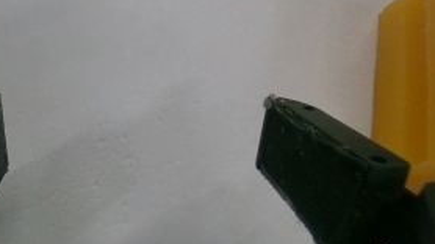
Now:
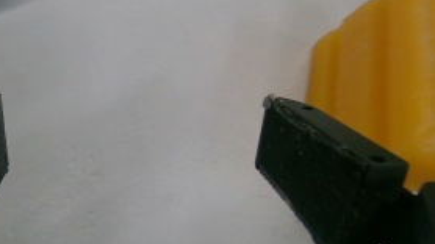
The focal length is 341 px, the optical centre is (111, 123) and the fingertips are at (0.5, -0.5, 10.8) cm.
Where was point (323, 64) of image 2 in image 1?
[397, 34]
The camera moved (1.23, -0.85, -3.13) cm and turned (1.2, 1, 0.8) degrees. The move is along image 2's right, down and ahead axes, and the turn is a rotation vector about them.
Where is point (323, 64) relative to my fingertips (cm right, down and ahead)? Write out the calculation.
Match in image 1: (397, 34)
Lens distortion: small
Without the rotation = (397, 34) rotated by (-1.2, -1, -0.8) degrees = (384, 39)
Parallax in x = 384 - 323 = 61 px
Pixels from centre = 384 - 111 = 273 px
Depth = (focal length · move right - pixels from centre · move ahead) / parallax = (341 · 1.23 - 273 · (-3.13)) / 61 = (419.43 - (-854.49)) / 61 = 1273.92 / 61 = 20.9 cm
Right of the camera ≈ 13.2 cm
Down from the camera ≈ -3.6 cm
Offset = (right, down, depth) - fingertips = (13.2, -3.6, 20.9) - (0.5, -0.5, 10.8) = (12.7, -3.1, 10.1) cm
Between the fingers? no
